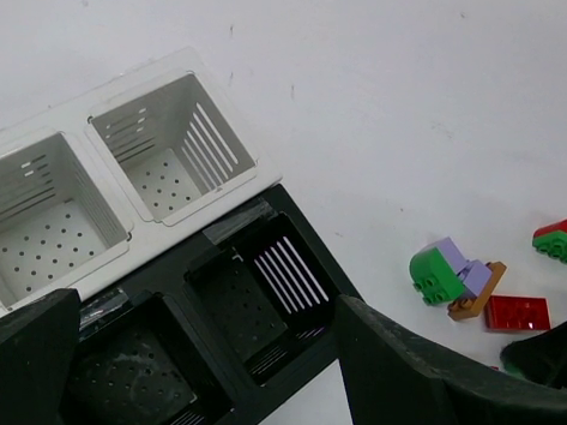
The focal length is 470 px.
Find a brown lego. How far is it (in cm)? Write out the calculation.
Position in the image: (460, 309)
Edges: (455, 319), (505, 266)
Size in pixels = sqrt((505 - 455)**2 + (319 - 266)**2) = 73 px
Physical size ~ 7.0 cm
Distance from the camera = focal length * physical size / size in pixels = 470 * 7.0 / 73 = 45.1 cm
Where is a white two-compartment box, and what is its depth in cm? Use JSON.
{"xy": [32, 183], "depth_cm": 30.6}
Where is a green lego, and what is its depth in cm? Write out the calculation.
Position in the image: (434, 279)
Edges: (417, 255), (449, 300)
Size in pixels = sqrt((449 - 417)**2 + (300 - 255)**2) = 55 px
Physical size ~ 4.9 cm
Distance from the camera = focal length * physical size / size in pixels = 470 * 4.9 / 55 = 41.9 cm
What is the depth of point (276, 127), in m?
0.456
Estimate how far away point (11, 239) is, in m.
0.347
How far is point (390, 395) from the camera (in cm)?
9.9
